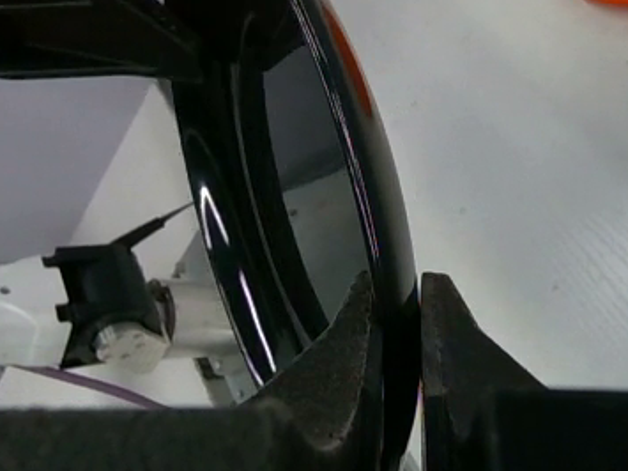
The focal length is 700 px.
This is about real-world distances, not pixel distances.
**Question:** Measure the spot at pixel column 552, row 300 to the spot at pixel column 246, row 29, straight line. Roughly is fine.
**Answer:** 11 inches

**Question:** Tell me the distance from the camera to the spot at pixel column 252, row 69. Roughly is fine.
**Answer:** 8 inches

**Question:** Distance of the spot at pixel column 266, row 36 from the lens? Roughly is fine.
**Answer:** 7 inches

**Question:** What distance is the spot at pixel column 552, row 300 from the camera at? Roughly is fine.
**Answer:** 16 inches

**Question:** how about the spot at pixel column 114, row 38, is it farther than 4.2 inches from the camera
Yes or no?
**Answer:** yes

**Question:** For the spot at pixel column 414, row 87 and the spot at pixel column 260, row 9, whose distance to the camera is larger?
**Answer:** the spot at pixel column 414, row 87

